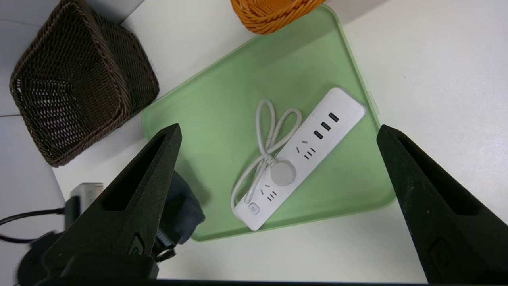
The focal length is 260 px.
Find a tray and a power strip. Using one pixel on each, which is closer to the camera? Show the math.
Tray: pixel (293, 62), depth ~ 34.5 cm
Power strip: pixel (337, 113), depth ~ 30.1 cm
Compare the depths: 30.1 < 34.5
Answer: power strip
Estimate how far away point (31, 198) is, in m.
0.655
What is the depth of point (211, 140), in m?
0.431
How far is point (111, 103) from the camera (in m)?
0.516
